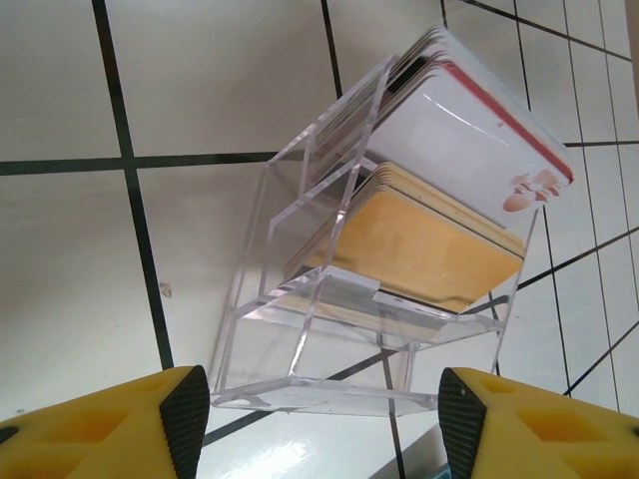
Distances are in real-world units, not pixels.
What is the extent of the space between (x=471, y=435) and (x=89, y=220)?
120mm

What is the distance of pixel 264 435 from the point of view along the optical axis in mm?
154

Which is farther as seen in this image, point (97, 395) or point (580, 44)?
point (580, 44)

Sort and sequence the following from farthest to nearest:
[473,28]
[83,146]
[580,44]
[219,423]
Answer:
[580,44] → [473,28] → [219,423] → [83,146]

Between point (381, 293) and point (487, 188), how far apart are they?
54 mm

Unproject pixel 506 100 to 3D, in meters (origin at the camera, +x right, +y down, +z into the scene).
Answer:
(0.060, -0.045, 0.124)

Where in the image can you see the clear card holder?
[329,391]

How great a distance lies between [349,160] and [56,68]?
0.10 meters

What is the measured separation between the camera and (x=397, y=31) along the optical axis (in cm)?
21.8

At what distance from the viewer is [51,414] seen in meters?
0.07

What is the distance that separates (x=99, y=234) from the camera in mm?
124

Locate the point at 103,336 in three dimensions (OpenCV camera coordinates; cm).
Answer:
(-6.7, 3.0, 12.3)

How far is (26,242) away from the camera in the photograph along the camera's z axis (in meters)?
0.11

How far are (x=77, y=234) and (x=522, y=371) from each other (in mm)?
285

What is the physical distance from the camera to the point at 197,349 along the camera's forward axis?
14.1 centimetres

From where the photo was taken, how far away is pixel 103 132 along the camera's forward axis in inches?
4.99

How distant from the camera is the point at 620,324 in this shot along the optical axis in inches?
15.80
